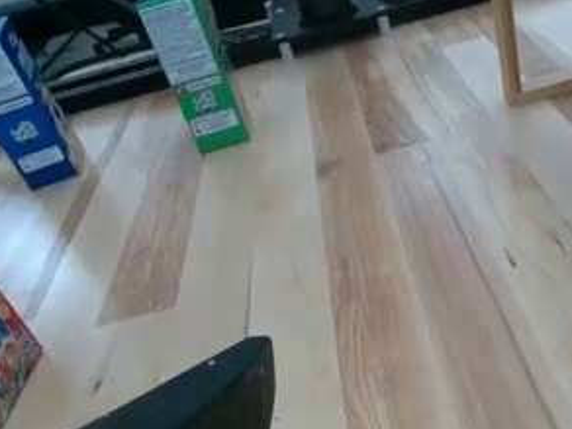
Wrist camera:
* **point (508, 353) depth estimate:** 10.4 in
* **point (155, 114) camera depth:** 26.1 in
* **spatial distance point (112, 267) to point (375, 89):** 10.5 in
